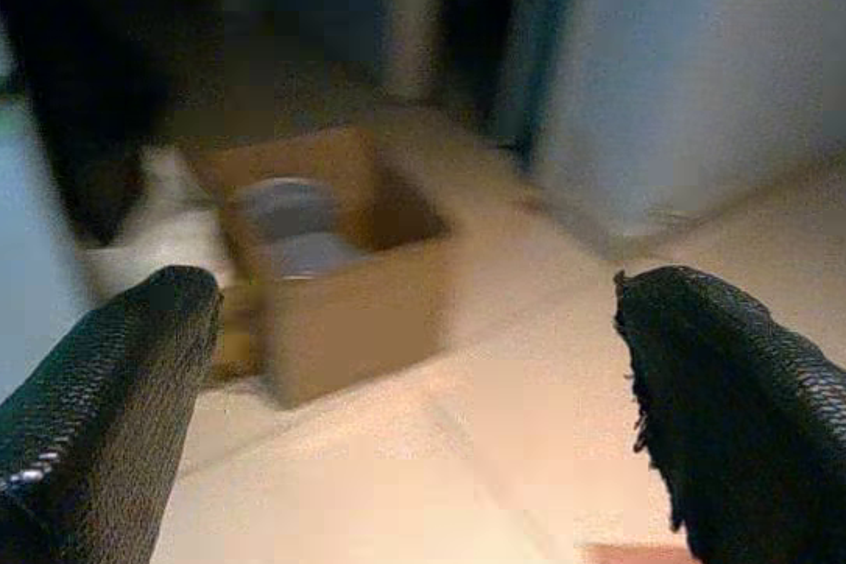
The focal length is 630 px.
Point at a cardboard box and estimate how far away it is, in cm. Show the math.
Position in the image: (351, 324)
Edges: (250, 276), (436, 209)
Size in the image = sqrt((436 - 250)^2 + (276 - 209)^2) = 198 px
True size: about 29.4 cm
Distance = focal length * true size / size in the image = 630 * 29.4 / 198 = 93.5 cm
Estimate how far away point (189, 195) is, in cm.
92.3
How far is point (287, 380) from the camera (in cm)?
92.0
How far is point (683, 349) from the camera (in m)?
0.083
